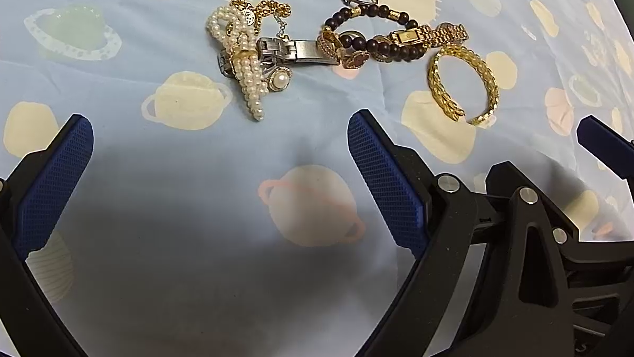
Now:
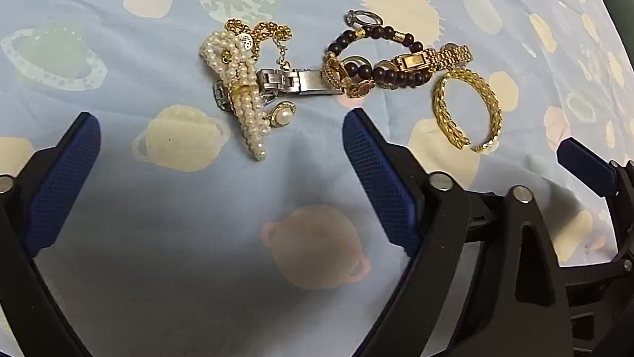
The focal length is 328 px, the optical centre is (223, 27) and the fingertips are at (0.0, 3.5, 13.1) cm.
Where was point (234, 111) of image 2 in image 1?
[235, 74]
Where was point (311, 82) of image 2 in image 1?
[307, 51]
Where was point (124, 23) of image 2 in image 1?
[138, 2]
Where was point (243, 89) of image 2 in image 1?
[243, 53]
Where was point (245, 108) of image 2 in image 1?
[245, 70]
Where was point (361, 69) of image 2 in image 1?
[355, 41]
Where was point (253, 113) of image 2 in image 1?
[251, 74]
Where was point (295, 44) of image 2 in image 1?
[294, 19]
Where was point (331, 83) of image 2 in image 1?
[326, 52]
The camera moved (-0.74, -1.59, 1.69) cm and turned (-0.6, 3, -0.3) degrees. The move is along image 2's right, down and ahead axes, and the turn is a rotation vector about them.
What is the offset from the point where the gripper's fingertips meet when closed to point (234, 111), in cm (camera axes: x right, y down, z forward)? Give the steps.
In image 1: (235, 74)
Lens distortion: small
With the camera's turn undone = (235, 74) rotated by (0.6, -3, 0.3) degrees = (218, 70)
Parallax in y = 70 - 111 = -41 px
Pixels from centre = 70 - 27 = 43 px
Depth = (focal length * move down - pixels from centre * move ahead) / parallax = (328 * (-1.59) - 43 * 1.69) / (-41) = (-521.52 - 72.67) / (-41) = -594.19 / (-41) = 14.5 cm
Right of the camera = (x - centre x) * depth / focal length = (234 - 223) * 14.5 / 328 = 0.5 cm
Down from the camera = (y - centre y) * depth / focal length = (111 - 27) * 14.5 / 328 = 3.7 cm
Offset = (right, down, depth) - fingertips = (0.5, 3.7, 14.5) - (0.0, 3.5, 13.1) = (0.5, 0.2, 1.4) cm
Would the fingertips close on that exact spot? maybe
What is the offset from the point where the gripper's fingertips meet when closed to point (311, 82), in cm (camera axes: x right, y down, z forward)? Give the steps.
In image 1: (307, 51)
Lens distortion: small
With the camera's turn undone = (307, 51) rotated by (0.6, -3, 0.3) degrees = (289, 48)
Parallax in y = 48 - 82 = -34 px
Pixels from centre = 48 - 27 = 21 px
Depth = (focal length * move down - pixels from centre * move ahead) / parallax = (328 * (-1.59) - 21 * 1.69) / (-34) = (-521.52 - 35.49) / (-34) = -557.01 / (-34) = 16.4 cm
Right of the camera ~ 4.6 cm
Down from the camera ~ 2.8 cm
Offset = (right, down, depth) - fingertips = (4.6, 2.8, 16.4) - (0.0, 3.5, 13.1) = (4.6, -0.7, 3.3) cm
Would the fingertips close on that exact spot? no
